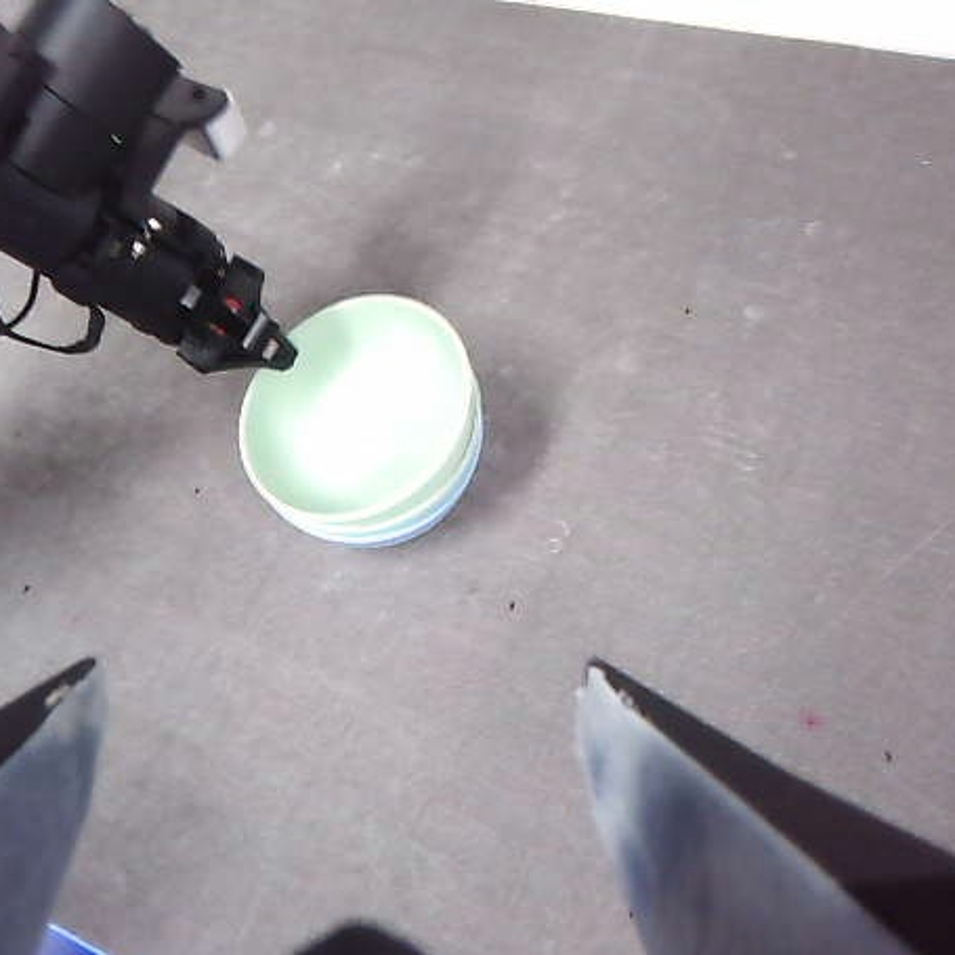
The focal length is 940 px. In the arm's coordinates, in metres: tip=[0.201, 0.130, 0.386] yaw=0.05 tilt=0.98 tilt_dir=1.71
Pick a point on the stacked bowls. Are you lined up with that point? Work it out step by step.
Stacked bowls: pixel (366, 427)
Going straight down, the gripper lands: below the image
Offset right in the image: about -0.026 m
Offset up in the image: about 0.302 m
Image right, in the arm's axes = (cos(yaw), sin(yaw)) = (cos(0.05), sin(0.05)) = (0.999, 0.050)
Image up, in the arm's axes = (-sin(yaw), cos(yaw)) = (-0.050, 0.999)
Move = offset right * image right + offset up * image up = -0.026 * (0.999, 0.050) + 0.302 * (-0.050, 0.999) = (-0.041, 0.300) m
New position = tip + move = (0.201, 0.130) + (-0.041, 0.300) = (0.160, 0.430) m
Distance to move = sqrt((-0.041)^2 + 0.300^2) = 0.303 m
Lined up (within 0.02 m)? 0.303 >= 0.02, so no
